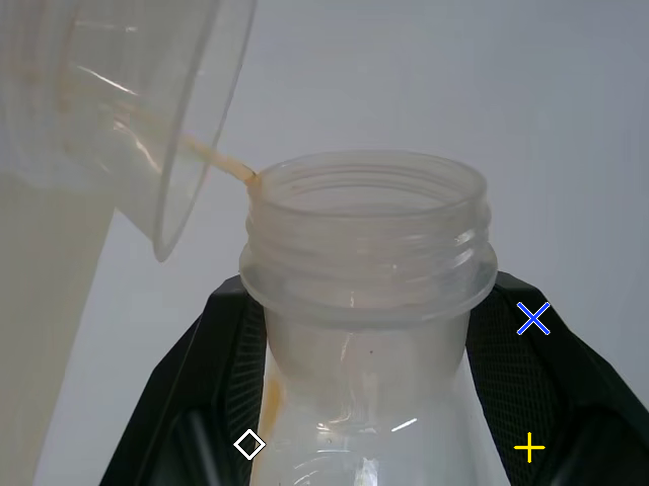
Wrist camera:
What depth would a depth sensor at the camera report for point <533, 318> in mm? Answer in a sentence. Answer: In this image, the depth of point <533, 318> is roughly 70 millimeters.
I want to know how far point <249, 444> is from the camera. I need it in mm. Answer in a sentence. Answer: Point <249, 444> lies at roughly 71 millimeters from the camera.
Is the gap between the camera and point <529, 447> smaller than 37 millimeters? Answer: nope
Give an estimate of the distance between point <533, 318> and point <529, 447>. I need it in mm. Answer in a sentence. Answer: The direct distance between point <533, 318> and point <529, 447> works out to 21 millimeters.
